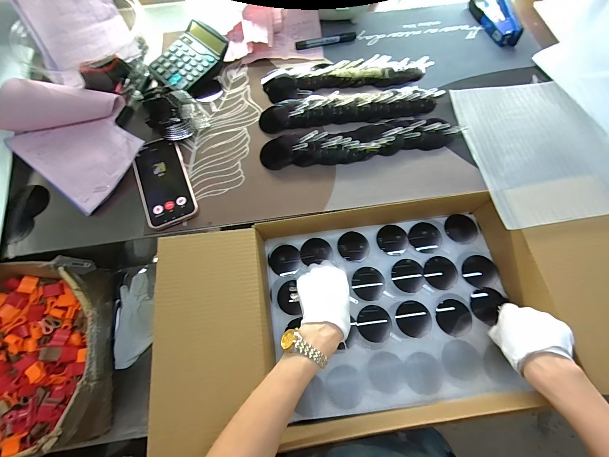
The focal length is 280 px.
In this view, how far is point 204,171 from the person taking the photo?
475 millimetres

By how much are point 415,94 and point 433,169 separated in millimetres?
159

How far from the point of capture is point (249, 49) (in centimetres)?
56.4

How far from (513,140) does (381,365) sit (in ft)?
1.47

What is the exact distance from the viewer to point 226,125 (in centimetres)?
51.8

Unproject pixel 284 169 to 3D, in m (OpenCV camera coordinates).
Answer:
(-0.035, -0.103, 0.480)

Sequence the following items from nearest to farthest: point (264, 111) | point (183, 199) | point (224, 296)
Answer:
point (224, 296), point (183, 199), point (264, 111)

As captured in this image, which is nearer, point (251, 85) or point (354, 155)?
point (354, 155)

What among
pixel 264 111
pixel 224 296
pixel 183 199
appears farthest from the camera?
pixel 264 111

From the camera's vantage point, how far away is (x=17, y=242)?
446 millimetres

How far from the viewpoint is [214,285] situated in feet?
1.33

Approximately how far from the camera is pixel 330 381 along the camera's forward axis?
17.00 inches

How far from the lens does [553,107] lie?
510 millimetres

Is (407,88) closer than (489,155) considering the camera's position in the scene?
No

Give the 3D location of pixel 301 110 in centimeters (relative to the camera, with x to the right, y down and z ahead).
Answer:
(-0.6, -21.6, 50.6)

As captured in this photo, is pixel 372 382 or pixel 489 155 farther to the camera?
pixel 489 155

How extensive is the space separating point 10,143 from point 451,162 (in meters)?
0.78

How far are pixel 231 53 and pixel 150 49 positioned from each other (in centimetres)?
19.8

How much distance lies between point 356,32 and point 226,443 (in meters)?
0.76

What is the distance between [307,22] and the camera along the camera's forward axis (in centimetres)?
58.5

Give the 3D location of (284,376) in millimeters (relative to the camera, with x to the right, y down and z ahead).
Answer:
(-23, 171, 318)

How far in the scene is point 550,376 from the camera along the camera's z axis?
31.9 cm

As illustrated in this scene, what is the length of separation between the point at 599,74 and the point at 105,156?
97.4cm
